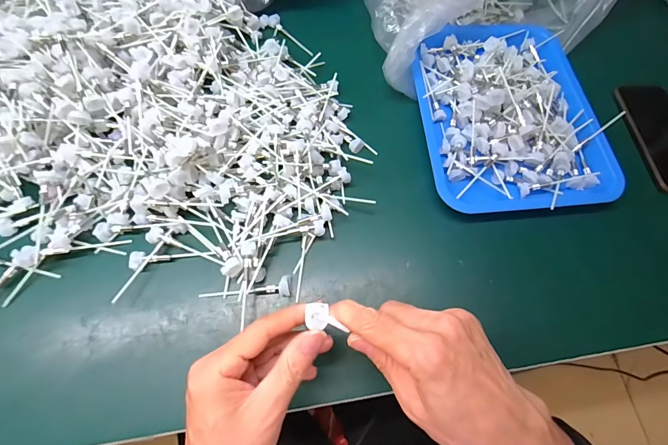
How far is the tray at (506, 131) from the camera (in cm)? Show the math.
Opposite edges: (422, 125), (609, 125)
Real span ≈ 23.9 cm
Apparent span = 609 − 422 = 187 px
Focal length ≈ 350 px
Distance from the camera = focal length × real span / apparent span = 350 × 23.9 / 187 = 44.7 cm
